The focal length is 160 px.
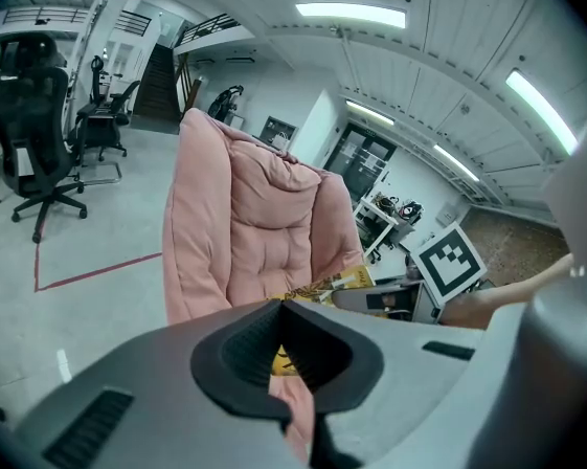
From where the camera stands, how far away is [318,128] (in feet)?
11.375

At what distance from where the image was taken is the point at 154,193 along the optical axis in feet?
3.903

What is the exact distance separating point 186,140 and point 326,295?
0.348 metres

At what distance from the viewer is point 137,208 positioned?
37.31 inches

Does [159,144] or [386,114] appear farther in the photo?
[386,114]

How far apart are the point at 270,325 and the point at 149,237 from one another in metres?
1.263

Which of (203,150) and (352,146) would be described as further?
(352,146)

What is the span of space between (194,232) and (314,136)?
13.814 feet

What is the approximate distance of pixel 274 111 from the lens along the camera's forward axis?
3100mm

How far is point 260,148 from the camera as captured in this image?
388mm

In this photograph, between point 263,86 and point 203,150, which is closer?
point 203,150

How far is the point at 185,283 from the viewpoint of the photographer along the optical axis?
7.34 inches

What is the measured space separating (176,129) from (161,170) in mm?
1589

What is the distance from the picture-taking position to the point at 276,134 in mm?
3262

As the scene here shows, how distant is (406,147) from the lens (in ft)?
12.223

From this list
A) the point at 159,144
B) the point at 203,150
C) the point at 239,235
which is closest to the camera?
the point at 203,150

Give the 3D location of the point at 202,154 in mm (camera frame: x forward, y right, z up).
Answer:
(230, -158, 140)

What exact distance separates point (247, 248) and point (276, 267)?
0.158m

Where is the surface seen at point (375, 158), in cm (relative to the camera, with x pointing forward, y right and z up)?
(431.9, 254.7, 229.0)

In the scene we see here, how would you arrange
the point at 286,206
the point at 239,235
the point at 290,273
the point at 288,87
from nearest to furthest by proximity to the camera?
the point at 239,235 < the point at 286,206 < the point at 290,273 < the point at 288,87

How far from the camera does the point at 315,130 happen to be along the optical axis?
3419 millimetres

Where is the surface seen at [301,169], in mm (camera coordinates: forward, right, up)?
(514, 31, 223)

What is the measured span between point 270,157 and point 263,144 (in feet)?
0.161
